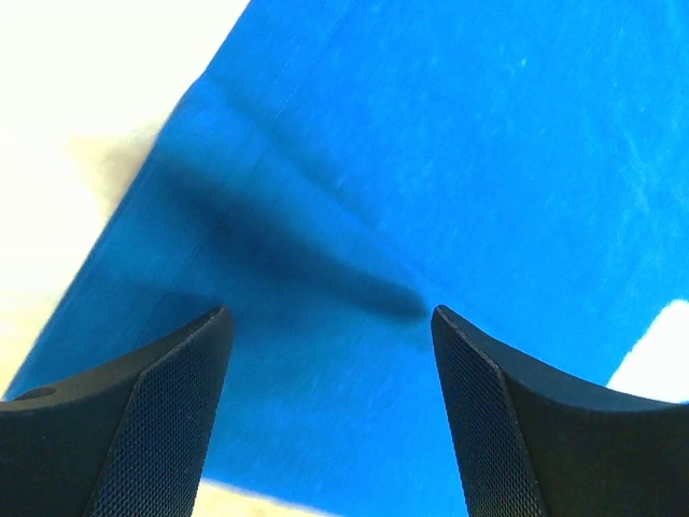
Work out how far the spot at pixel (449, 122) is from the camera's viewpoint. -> About 161 mm.
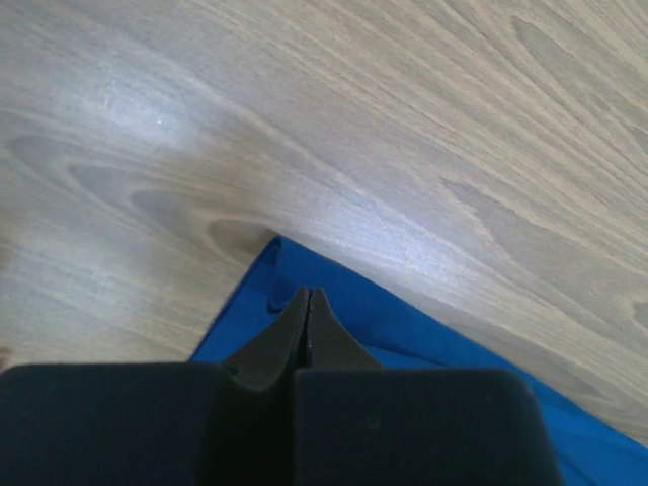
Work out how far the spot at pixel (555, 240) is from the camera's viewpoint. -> About 253 mm.
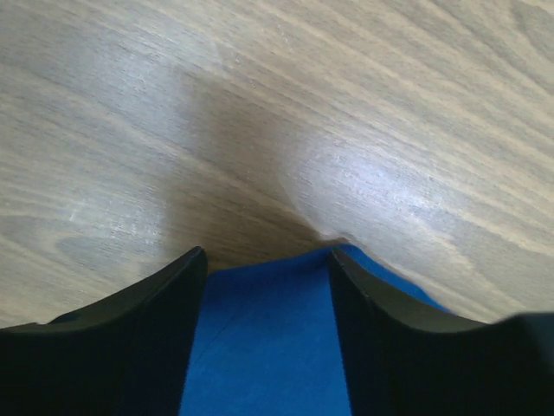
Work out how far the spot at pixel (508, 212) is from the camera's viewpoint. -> About 170 mm.
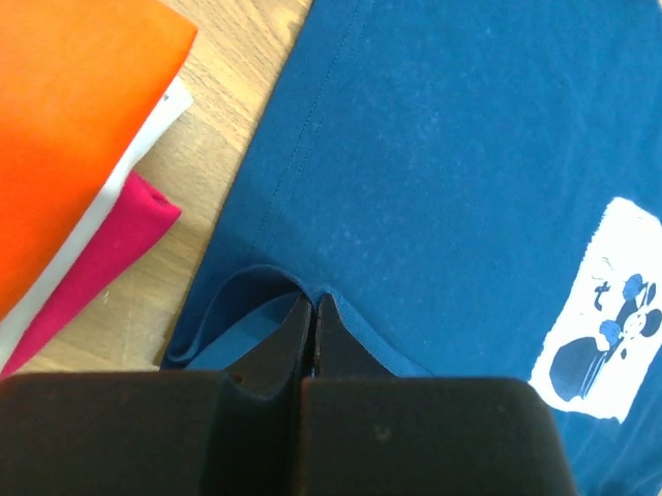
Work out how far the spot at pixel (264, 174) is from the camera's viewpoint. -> About 181 mm.
